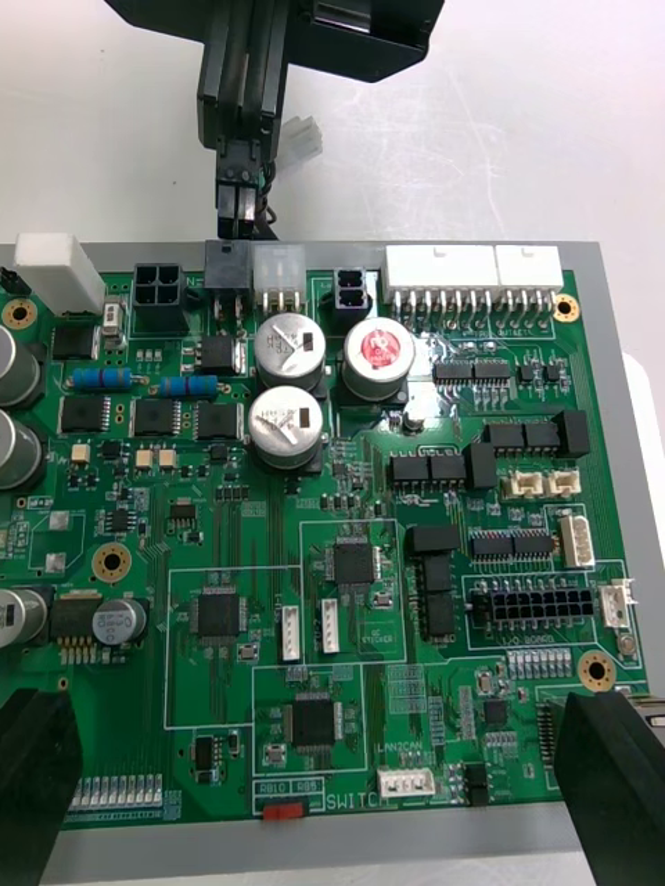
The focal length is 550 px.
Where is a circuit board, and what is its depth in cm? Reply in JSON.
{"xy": [428, 579], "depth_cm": 13.2}
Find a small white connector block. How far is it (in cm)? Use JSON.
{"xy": [61, 272], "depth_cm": 12.8}
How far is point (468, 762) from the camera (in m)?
0.13
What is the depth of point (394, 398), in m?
0.15
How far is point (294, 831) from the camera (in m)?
0.12
